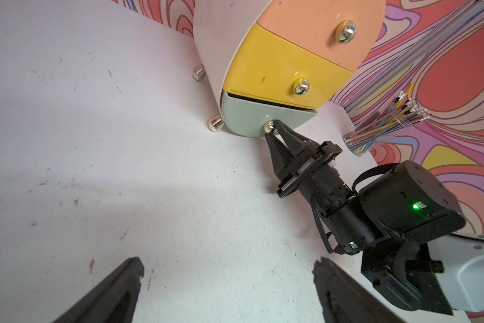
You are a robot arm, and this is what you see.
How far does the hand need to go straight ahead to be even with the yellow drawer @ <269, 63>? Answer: 18.8 centimetres
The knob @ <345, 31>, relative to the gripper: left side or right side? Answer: right
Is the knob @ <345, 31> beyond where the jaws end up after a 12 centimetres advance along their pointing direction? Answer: yes
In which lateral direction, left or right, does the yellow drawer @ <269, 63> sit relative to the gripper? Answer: right
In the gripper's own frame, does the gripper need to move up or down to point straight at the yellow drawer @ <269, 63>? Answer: up
